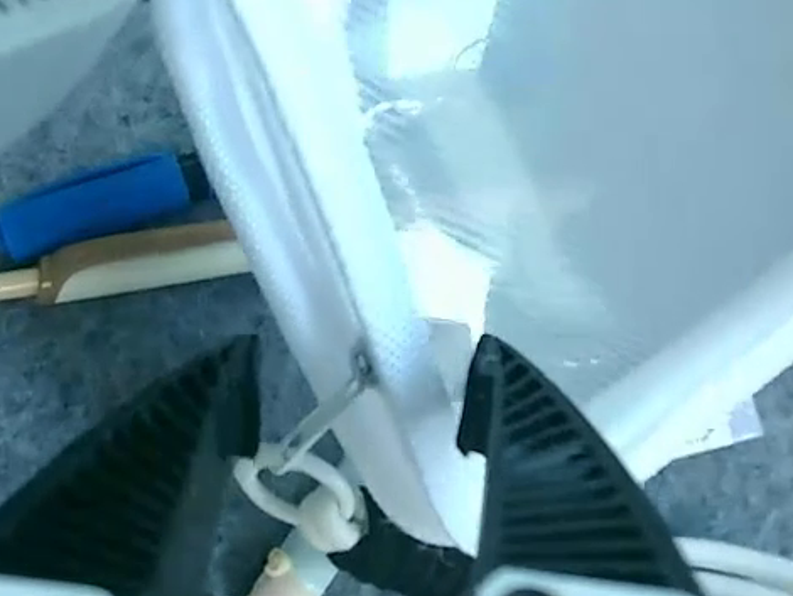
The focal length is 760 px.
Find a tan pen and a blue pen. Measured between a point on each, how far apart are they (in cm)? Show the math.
Tan pen: at (125, 267), depth ≈ 15.9 cm
Blue pen: at (93, 206), depth ≈ 16.1 cm
Difference in the image plane ≈ 1.5 cm
Depth difference = 16.1 - 15.9 = 0.2 cm
Straight-line distance = √(difference in the image plane² + depth difference²) = √(1.5² + 0.2²) = 1.5 cm
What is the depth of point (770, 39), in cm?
21.3
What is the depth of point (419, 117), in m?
0.183
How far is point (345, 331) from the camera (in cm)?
12.4
